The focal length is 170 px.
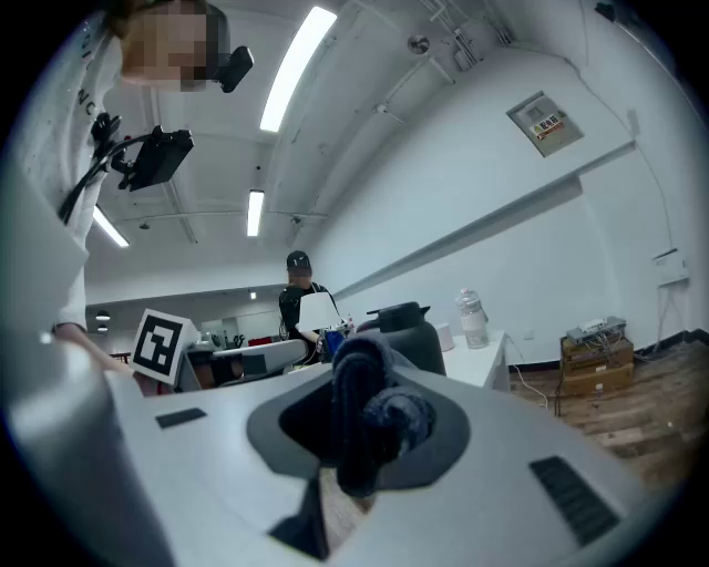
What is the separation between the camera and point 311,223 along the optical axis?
345.6cm

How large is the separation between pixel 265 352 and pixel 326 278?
3.59 metres

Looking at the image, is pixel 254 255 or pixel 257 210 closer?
pixel 257 210

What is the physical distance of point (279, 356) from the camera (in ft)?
0.52

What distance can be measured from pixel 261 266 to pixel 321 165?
8.858 ft

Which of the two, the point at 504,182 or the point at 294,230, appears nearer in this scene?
the point at 504,182

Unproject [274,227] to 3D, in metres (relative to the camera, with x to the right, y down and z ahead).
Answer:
(-1.926, -1.224, 3.398)

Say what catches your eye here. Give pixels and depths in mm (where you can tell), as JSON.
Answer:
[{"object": "kettle", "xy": [410, 331], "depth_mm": 301}, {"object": "cloth", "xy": [365, 416]}]

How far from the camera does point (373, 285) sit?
8.616ft

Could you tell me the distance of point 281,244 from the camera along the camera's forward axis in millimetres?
4081

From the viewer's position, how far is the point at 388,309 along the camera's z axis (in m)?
0.34

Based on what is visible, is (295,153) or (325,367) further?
(295,153)

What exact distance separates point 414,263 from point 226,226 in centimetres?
375.4

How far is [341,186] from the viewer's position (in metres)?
2.70

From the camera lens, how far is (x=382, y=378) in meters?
0.08

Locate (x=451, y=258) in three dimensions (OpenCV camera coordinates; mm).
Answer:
(959, -250, 1631)

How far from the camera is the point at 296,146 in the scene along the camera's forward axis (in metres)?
1.92

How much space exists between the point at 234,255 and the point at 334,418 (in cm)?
448.3
